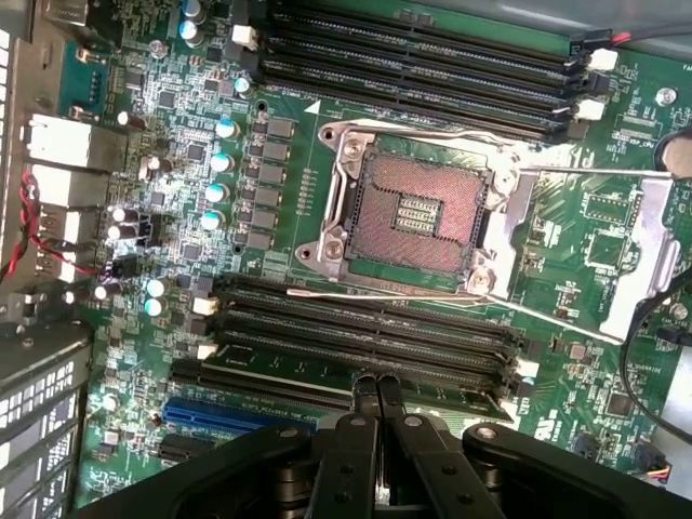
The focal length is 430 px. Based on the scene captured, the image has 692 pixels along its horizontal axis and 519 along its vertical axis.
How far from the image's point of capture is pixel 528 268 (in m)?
0.20

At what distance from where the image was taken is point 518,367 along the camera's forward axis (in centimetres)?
19.3

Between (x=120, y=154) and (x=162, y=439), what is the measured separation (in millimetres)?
139

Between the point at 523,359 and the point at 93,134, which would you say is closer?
the point at 93,134

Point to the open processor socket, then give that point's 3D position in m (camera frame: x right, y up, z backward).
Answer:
(417,211), at (0.034, 0.024, -0.197)

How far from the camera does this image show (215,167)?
0.19 m

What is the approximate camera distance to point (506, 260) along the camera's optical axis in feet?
0.63

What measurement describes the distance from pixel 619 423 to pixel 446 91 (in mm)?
184

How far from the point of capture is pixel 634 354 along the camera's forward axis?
0.21 m

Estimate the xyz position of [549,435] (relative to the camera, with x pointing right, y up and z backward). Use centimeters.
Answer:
(10.3, -8.6, -21.3)

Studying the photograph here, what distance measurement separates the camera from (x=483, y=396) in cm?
20.2

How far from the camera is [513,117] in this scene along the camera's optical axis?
190 millimetres

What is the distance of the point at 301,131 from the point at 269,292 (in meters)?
0.08

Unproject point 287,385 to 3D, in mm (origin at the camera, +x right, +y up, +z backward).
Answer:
(-28, -58, -203)

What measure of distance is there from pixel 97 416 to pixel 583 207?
10.19 inches

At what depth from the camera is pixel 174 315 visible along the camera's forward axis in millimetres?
204

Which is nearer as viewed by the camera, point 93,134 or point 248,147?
point 93,134
